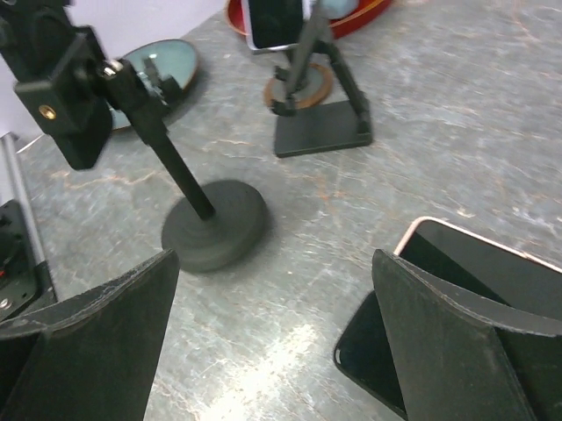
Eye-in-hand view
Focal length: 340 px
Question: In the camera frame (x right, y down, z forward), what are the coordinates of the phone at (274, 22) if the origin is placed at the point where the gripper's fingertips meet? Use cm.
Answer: -0.4, -23.5, 23.7

